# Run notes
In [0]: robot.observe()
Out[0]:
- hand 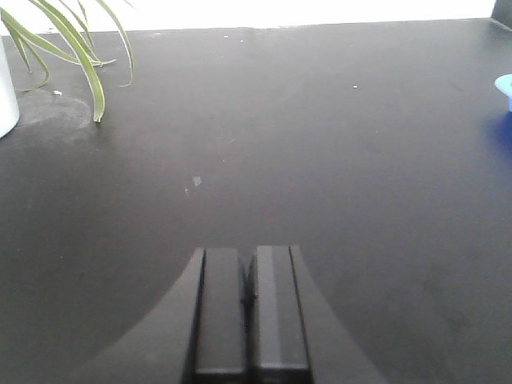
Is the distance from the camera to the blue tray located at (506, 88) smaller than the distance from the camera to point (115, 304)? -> no
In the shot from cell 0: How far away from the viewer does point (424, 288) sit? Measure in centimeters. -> 27.6
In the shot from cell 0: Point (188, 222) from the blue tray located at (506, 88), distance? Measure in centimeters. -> 37.3
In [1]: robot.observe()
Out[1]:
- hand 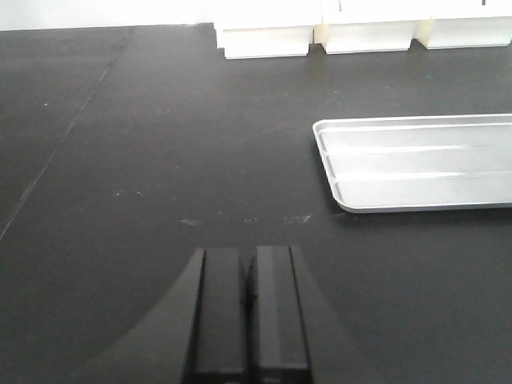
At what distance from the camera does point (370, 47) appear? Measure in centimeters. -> 61.6
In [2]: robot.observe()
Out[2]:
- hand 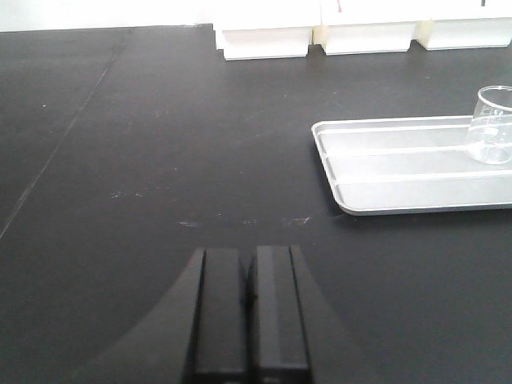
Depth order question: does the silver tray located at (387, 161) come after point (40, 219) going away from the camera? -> yes
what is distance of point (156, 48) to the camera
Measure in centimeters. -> 67.2
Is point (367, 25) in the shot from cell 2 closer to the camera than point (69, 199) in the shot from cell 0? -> no
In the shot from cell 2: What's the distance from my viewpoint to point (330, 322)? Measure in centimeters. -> 8.4
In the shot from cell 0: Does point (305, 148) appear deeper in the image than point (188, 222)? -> yes
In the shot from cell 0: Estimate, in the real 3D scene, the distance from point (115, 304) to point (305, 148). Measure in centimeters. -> 23.7
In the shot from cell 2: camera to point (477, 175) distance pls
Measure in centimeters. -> 37.3
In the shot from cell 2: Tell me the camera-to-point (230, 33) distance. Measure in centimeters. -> 58.5
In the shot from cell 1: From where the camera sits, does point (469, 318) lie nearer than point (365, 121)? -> yes
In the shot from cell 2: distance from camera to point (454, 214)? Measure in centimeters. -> 33.6
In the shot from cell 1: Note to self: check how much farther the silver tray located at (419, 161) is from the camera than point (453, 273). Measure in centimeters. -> 10.1
